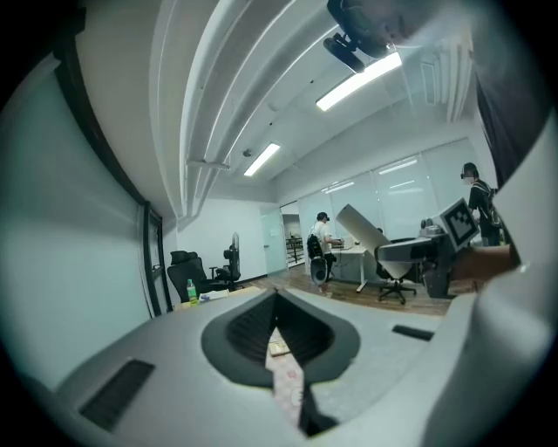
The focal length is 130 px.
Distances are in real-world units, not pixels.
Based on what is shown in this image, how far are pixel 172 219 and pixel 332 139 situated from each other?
3.927m

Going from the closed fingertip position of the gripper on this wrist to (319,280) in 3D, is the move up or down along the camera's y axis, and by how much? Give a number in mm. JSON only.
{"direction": "down", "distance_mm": 983}

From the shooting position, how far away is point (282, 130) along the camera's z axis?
7.759 ft

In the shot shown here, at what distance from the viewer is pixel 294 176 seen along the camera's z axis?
13.069 ft

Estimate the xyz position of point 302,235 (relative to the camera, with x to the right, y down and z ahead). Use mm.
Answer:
(729, 345, 3985)

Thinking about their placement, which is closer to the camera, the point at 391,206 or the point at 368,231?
the point at 368,231

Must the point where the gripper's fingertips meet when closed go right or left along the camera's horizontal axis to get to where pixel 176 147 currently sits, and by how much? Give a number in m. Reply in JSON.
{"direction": "left", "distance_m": 0.808}

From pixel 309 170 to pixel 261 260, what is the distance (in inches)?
119.56

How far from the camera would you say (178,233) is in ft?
8.647

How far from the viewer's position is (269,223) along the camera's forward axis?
438.6 cm

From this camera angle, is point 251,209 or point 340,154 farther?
point 251,209

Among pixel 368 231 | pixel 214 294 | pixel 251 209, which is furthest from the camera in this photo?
pixel 251 209

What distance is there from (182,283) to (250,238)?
2.557 meters

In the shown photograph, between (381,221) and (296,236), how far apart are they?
121.36 inches

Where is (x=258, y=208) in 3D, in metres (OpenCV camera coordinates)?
(-0.670, -0.513, 4.186)

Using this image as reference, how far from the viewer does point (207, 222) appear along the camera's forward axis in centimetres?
311.9

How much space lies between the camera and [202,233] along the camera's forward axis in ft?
9.822

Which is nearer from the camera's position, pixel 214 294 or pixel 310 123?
pixel 214 294

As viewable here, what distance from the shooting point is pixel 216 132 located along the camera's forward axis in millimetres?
1952

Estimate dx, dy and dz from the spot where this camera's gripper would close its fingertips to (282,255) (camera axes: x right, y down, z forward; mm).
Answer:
(119, 1034, 4372)

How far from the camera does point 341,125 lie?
229.6 cm

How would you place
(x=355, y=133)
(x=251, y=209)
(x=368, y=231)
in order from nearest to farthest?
1. (x=368, y=231)
2. (x=355, y=133)
3. (x=251, y=209)

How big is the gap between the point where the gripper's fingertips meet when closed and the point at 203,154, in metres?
1.228

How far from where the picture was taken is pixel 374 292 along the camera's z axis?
195.3cm

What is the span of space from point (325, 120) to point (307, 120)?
0.386 metres

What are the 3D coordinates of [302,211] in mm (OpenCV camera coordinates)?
(718, -375, 3923)

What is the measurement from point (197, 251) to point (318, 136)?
3.947 meters
